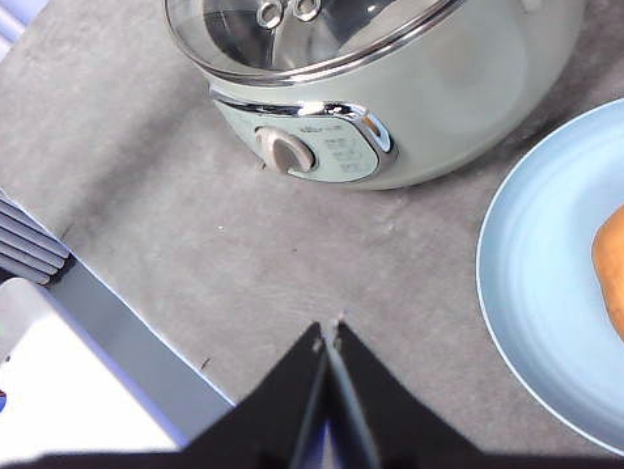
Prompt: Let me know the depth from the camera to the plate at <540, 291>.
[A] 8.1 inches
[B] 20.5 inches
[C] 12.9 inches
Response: [C]

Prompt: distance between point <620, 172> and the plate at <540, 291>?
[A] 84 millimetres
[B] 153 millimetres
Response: [A]

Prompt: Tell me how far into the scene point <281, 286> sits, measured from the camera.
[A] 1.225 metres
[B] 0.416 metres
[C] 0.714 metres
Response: [B]

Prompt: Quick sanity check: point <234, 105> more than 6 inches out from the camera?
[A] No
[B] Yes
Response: [B]

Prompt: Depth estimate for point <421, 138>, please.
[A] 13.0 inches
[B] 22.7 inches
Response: [A]

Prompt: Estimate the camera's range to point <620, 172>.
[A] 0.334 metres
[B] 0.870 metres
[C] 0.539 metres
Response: [A]

